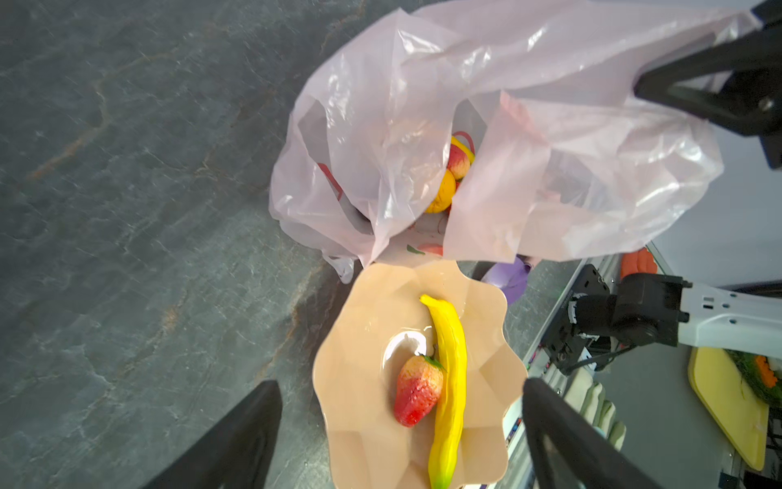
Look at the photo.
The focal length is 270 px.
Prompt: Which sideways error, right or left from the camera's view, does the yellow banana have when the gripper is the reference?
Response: Right

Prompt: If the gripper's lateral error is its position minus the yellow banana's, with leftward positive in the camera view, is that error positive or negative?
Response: Positive

